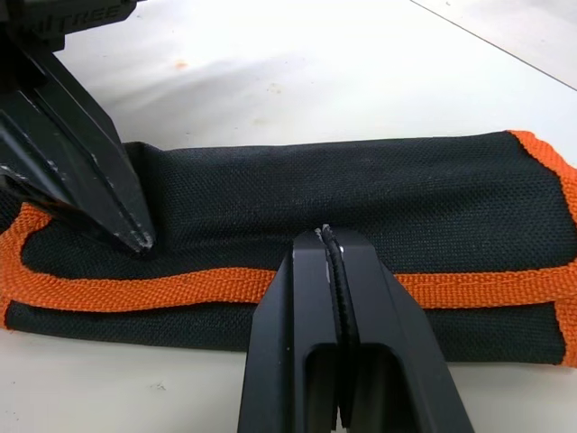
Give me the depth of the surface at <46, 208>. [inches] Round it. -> 4 inches
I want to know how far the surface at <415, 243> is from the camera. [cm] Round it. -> 10 centimetres
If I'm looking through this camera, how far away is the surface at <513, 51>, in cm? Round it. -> 19 centimetres
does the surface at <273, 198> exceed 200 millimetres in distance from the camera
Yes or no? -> no
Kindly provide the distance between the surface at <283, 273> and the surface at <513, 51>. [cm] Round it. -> 20 centimetres
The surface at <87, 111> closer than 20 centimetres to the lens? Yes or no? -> yes
